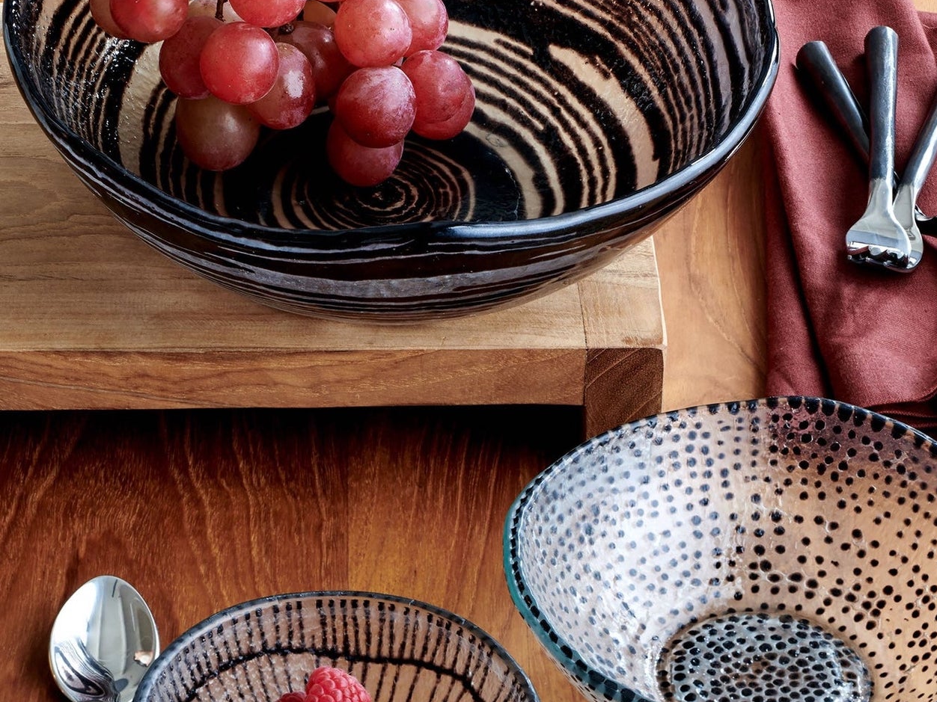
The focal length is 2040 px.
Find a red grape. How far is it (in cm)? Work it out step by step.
Pixel: (215, 132)
Edges: (176, 116), (254, 147)
Apparent size = sqrt((254 - 176)^2 + (147 - 116)^2) = 84 px
True size ≈ 2.6 cm
Depth = focal length * true size / apparent size = 2040 * 2.6 / 84 = 63.1 cm
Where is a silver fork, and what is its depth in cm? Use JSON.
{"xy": [859, 140], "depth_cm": 76.1}
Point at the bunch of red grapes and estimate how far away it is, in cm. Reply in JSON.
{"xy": [276, 25], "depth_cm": 60.3}
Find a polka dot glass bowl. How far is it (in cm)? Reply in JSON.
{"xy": [774, 580], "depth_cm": 62.6}
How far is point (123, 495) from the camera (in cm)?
65.6
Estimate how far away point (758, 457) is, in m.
0.630
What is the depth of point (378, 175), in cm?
65.2
